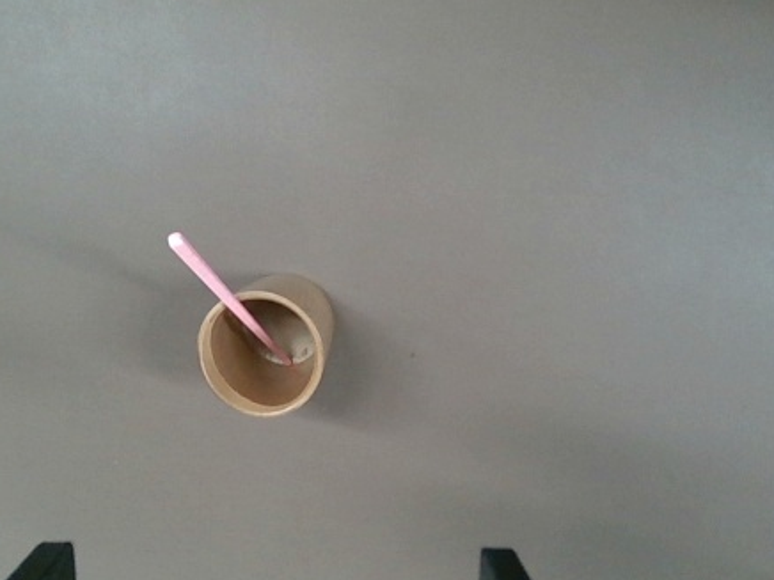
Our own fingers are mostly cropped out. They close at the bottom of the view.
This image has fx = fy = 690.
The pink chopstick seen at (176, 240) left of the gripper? yes
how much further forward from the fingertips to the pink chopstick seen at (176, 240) 20.3 cm
